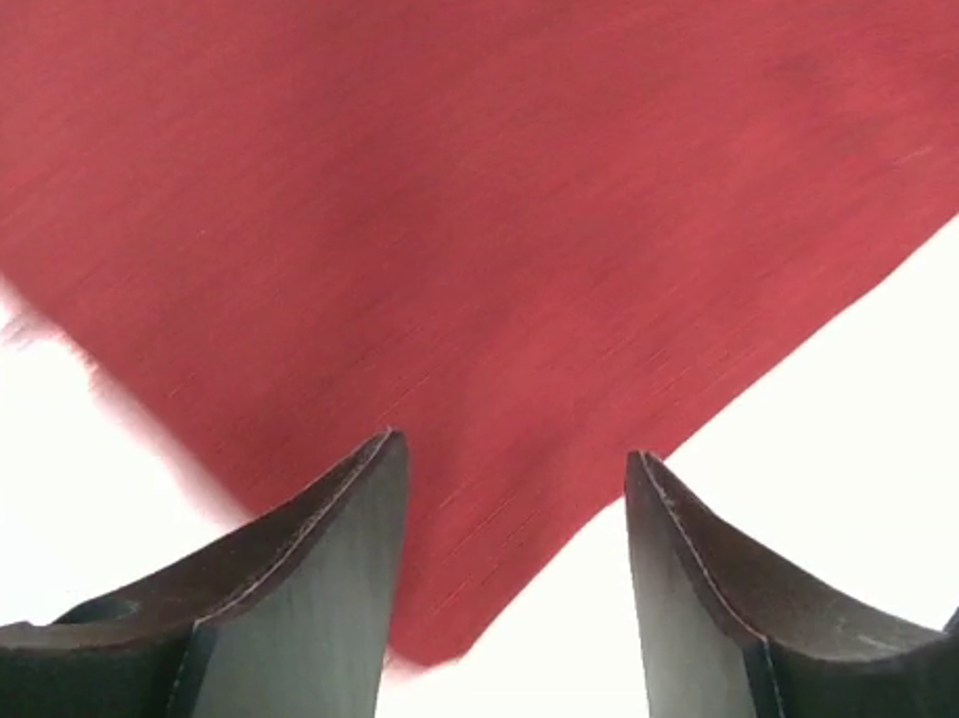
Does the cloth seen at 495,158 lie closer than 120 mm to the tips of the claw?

yes

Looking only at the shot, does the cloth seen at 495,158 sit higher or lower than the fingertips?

higher

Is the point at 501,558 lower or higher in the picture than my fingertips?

lower

